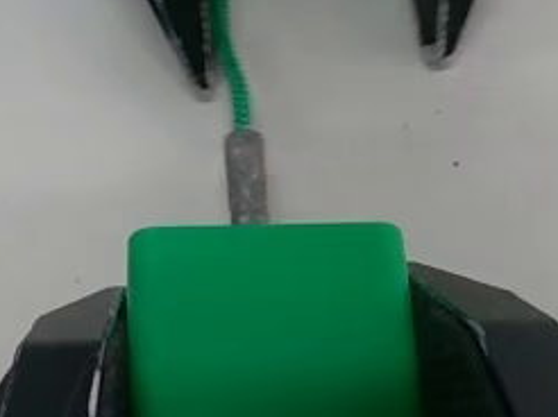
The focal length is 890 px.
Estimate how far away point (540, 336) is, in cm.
7.3
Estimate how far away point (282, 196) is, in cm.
11.9
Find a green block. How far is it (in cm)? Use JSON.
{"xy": [271, 332], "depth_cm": 8.4}
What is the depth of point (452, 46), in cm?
12.4
